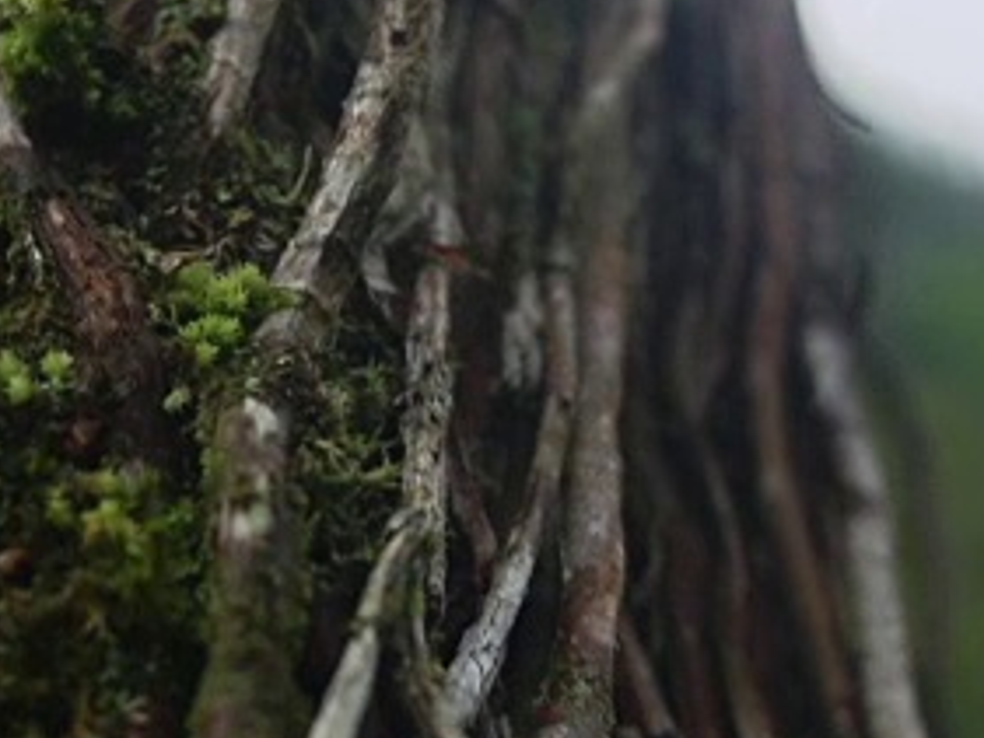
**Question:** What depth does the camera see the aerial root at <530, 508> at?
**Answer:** That's 37.8 in.

